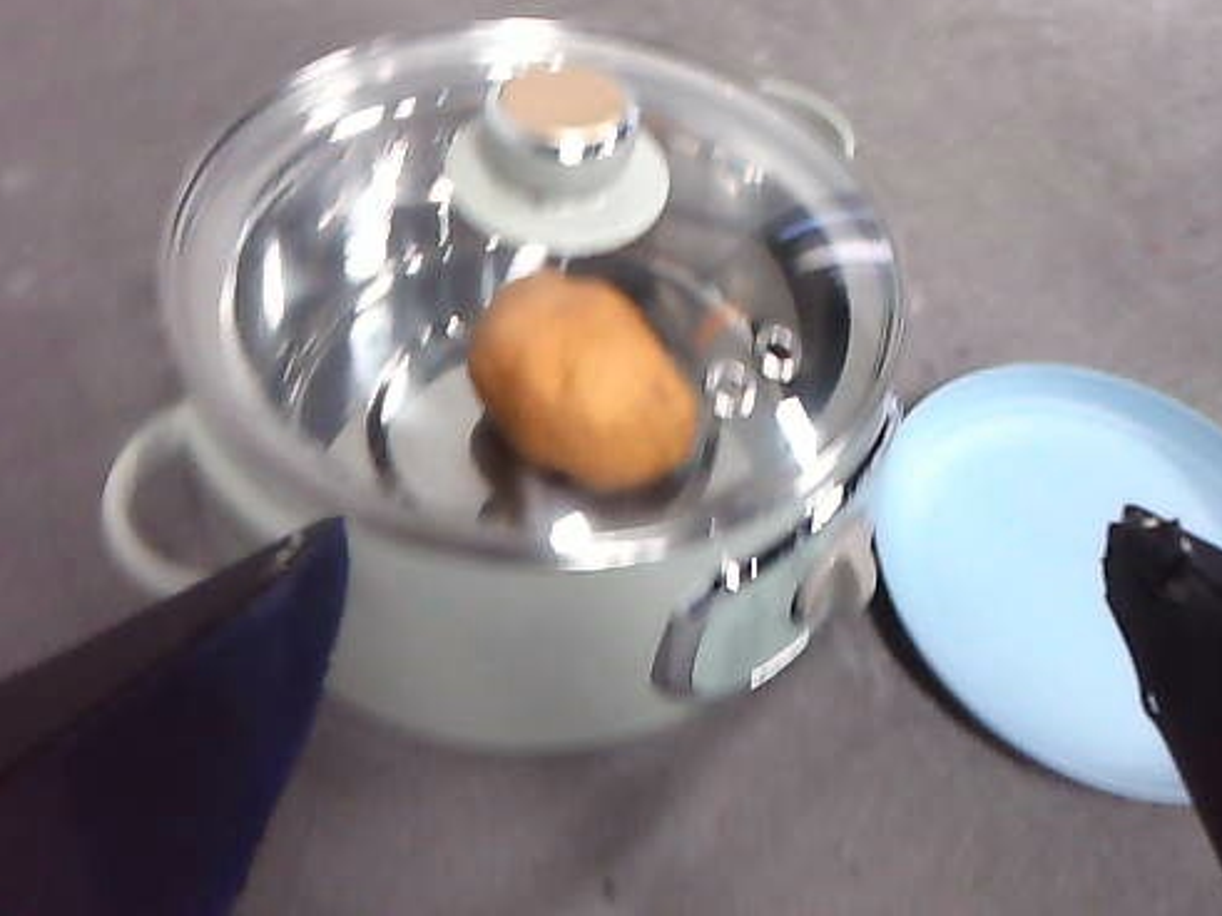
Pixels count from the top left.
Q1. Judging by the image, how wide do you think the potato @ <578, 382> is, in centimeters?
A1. 6.4cm

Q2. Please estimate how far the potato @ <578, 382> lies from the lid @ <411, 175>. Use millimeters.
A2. 111mm

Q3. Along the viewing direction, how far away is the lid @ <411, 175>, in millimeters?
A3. 429mm

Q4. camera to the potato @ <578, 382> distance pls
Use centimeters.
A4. 38.6cm

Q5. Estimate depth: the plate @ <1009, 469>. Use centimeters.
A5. 51.2cm

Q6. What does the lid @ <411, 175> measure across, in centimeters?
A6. 23.3cm

